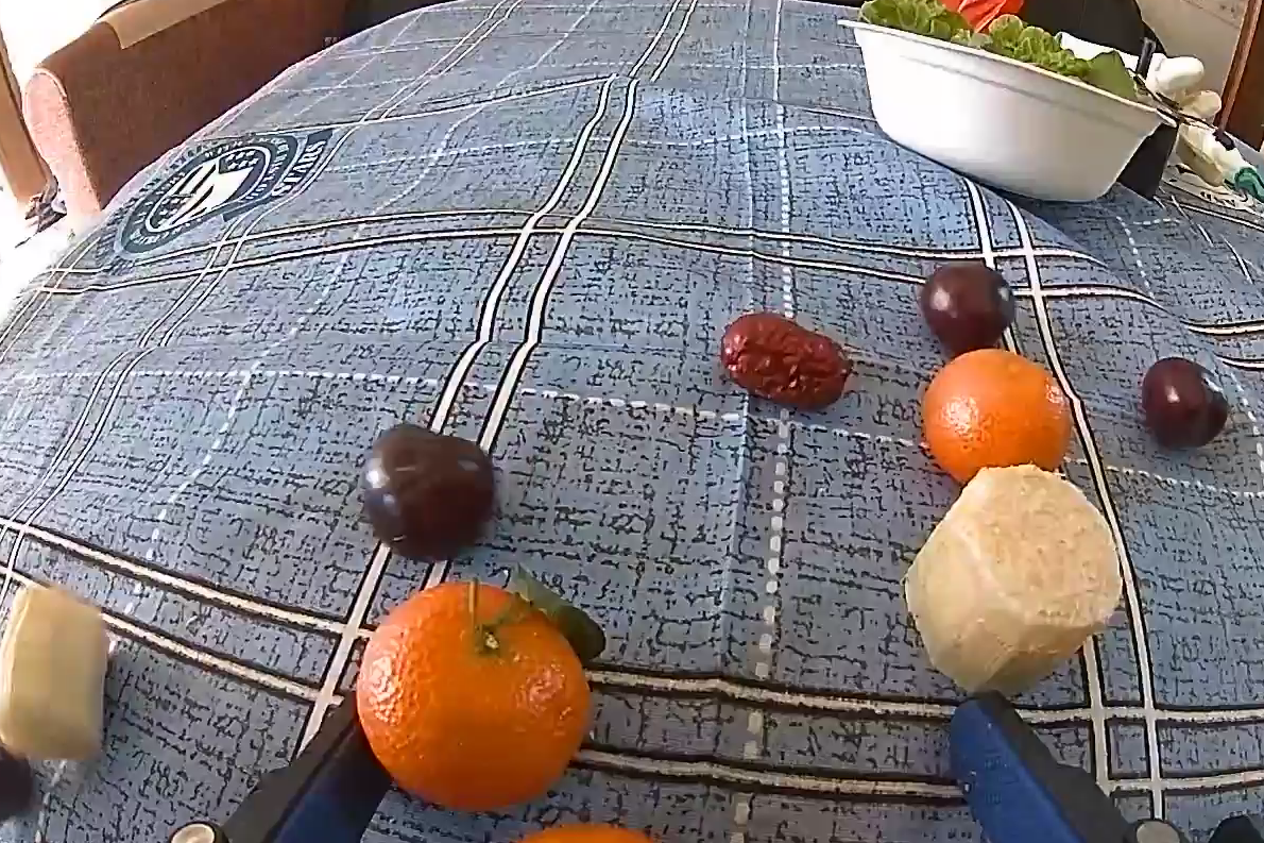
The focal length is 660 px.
(1) If the camera panned right, would the pale sugarcane chunk's distance from the centre of the view grow?
Solution: no
(2) With +z pointing forward from the camera, does the wrinkled red date have the lesser z coordinate compared with the pale sugarcane chunk?
Solution: no
(3) Suppose someone at the camera is told the pale sugarcane chunk is leftward of the wrinkled red date. Were they told the truth?
Solution: no
(4) Measuring x from the photo's centre, increasing to the right, is the dark plum's horizontal error negative or positive?
Solution: negative
(5) If the dark plum were shoved to the right across the picture, would it head toward the edge or the middle?
Solution: the middle
(6) When rendering a z-buffer whose values increase with distance from the camera, which has the smaller value, the pale sugarcane chunk or the wrinkled red date?
Solution: the pale sugarcane chunk
